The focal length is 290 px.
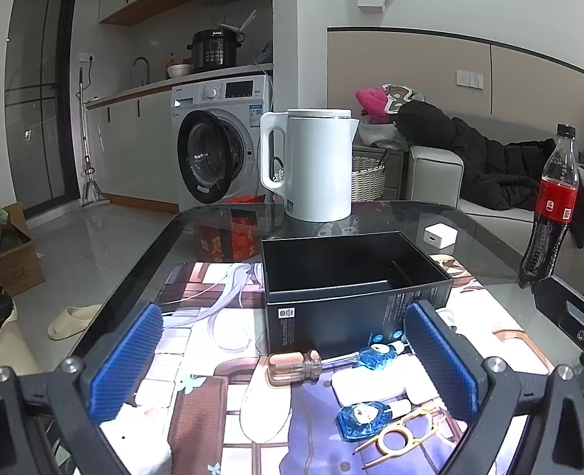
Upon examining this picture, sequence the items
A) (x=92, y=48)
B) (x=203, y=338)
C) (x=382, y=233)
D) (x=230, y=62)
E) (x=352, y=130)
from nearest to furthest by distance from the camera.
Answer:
(x=203, y=338) → (x=382, y=233) → (x=352, y=130) → (x=230, y=62) → (x=92, y=48)

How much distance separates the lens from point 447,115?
141.7cm

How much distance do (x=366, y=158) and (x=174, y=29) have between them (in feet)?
6.385

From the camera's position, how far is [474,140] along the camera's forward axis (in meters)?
1.055

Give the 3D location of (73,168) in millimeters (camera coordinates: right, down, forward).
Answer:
(-1852, -549, 1887)

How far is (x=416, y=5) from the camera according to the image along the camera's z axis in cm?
121.9

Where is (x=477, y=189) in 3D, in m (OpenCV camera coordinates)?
(0.704, -0.170, 0.921)

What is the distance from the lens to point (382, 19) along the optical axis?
134.2 centimetres

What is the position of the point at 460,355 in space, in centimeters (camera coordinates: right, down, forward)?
(5.0, 3.6, 7.0)

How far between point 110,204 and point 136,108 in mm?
891

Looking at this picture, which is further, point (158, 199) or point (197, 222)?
point (158, 199)

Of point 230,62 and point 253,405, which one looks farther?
point 230,62

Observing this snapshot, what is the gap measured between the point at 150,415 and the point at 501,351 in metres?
0.340

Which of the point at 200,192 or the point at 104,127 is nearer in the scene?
the point at 200,192

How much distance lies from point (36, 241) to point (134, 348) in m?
2.163

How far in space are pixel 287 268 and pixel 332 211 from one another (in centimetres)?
27.4

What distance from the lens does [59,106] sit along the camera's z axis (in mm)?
1608

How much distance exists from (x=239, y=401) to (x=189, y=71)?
1.744 m

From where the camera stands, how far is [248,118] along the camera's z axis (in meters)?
1.285

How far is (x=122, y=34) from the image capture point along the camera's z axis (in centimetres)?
188.6

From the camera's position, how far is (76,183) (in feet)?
6.380

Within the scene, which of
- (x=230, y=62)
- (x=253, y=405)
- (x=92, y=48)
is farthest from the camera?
(x=92, y=48)

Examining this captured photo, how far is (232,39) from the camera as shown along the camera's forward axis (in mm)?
1360
